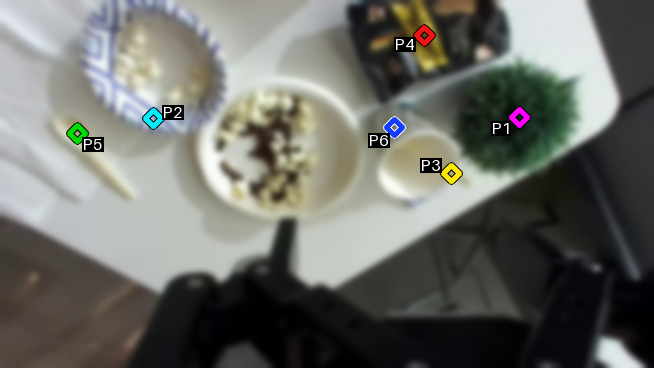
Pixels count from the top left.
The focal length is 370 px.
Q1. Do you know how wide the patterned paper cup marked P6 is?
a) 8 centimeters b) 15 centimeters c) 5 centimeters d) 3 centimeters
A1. a) 8 centimeters

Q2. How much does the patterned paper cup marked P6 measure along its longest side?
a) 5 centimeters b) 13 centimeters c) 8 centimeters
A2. b) 13 centimeters

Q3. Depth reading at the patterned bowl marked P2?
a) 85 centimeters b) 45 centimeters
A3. b) 45 centimeters

